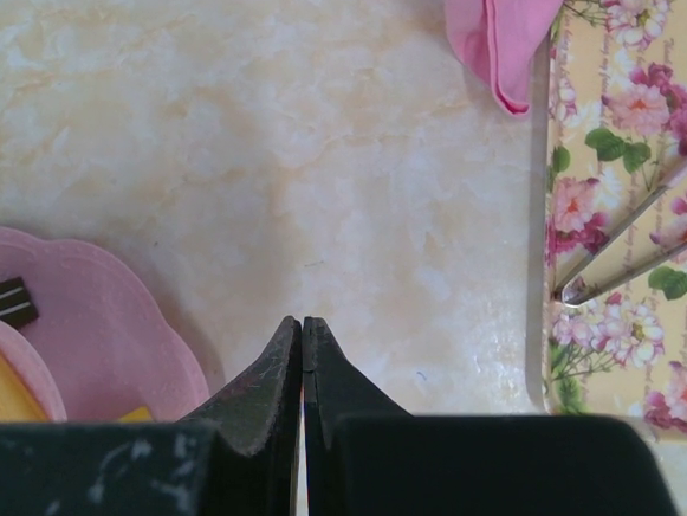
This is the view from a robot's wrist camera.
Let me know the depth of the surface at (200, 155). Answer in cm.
32.7 cm
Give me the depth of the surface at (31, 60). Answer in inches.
13.2 in
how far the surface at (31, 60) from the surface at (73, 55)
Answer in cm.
3.1 cm
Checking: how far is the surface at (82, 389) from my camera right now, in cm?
32.2 cm
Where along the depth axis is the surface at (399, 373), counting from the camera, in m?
0.316 m
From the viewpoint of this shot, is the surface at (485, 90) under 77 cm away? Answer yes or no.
yes
